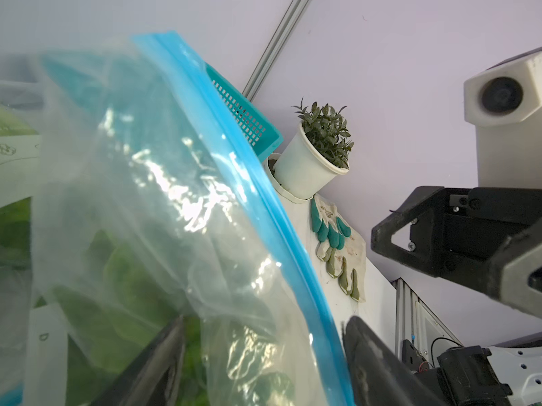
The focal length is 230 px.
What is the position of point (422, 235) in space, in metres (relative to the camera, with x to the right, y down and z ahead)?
(0.128, 0.026, 0.193)

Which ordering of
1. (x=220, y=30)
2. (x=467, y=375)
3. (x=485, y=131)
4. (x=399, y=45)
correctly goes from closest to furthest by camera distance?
(x=485, y=131)
(x=467, y=375)
(x=220, y=30)
(x=399, y=45)

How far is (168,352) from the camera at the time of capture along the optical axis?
0.071 m

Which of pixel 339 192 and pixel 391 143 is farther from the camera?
pixel 339 192

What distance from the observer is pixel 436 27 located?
49.6 centimetres

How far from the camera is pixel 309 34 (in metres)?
0.612

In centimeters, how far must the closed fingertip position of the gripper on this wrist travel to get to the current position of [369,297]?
54.5

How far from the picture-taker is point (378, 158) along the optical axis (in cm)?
63.7

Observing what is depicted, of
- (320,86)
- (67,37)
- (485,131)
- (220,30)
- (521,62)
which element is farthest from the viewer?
(320,86)

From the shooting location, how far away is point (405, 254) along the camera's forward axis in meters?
0.171

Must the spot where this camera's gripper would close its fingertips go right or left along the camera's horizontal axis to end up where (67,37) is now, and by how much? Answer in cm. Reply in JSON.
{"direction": "left", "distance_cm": 28.4}

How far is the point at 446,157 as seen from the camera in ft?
1.854

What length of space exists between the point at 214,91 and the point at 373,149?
0.657 meters

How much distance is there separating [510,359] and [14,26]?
799mm

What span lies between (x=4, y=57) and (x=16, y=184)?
0.240 m

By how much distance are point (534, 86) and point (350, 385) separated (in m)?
0.188

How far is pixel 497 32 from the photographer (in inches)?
17.99

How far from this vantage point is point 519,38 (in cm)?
44.6

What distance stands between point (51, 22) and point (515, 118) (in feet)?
1.629

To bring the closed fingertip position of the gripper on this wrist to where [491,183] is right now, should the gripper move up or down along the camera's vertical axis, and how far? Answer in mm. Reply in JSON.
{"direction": "up", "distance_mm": 64}

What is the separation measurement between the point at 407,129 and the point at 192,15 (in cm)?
54.6

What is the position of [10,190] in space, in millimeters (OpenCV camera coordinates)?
(-195, -9, 169)

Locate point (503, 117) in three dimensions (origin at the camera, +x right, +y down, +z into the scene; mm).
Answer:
(157, -54, 152)

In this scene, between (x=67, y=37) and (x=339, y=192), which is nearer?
(x=67, y=37)

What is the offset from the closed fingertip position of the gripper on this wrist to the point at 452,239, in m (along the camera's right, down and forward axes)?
(0.151, -0.021, 0.094)

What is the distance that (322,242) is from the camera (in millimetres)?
562

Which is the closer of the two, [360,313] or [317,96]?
[360,313]
